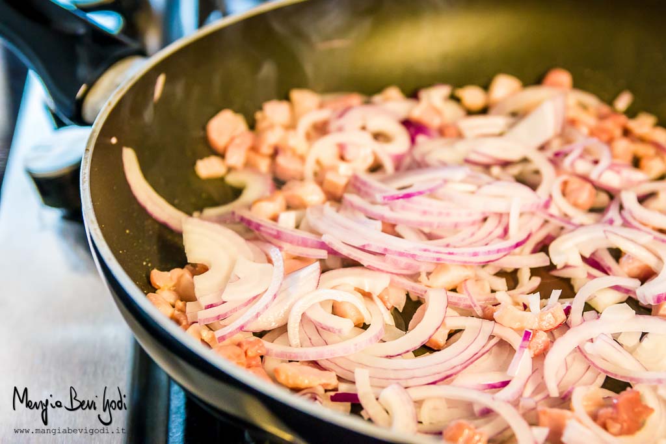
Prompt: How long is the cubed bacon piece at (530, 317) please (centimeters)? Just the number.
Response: 2.3

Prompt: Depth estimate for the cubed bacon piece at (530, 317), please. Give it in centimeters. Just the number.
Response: 29.5

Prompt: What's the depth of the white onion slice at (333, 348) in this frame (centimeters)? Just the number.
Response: 29.0

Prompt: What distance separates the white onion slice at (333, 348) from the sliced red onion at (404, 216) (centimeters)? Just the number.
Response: 6.5

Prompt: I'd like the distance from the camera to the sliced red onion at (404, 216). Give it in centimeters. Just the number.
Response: 33.4

